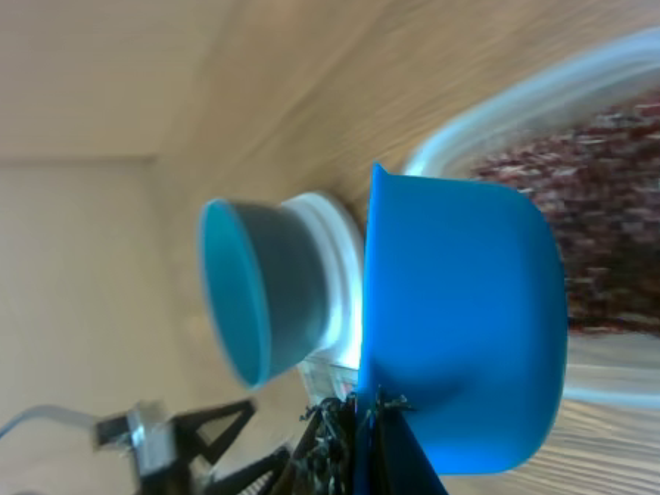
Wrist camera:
(1) quick q: pixel (x=592, y=142) farther from cam than pixel (x=89, y=438)? True or false?
Solution: false
(2) From the camera's point of view, is pixel (x=626, y=112) or pixel (x=9, y=273) farther away?
Solution: pixel (x=9, y=273)
(3) Please report the distance between the lens and pixel (x=95, y=120). [cm] Round it.
Solution: 88 cm
(4) 16 cm — is pixel (x=289, y=342) closer than that to the camera? True or false?
Solution: false
(5) How long would a straight line from pixel (x=9, y=273) to pixel (x=89, y=438) be? [cm] Round it.
Solution: 38 cm
(6) depth from camera for pixel (x=170, y=233)
[cm] Round it.
Solution: 112 cm
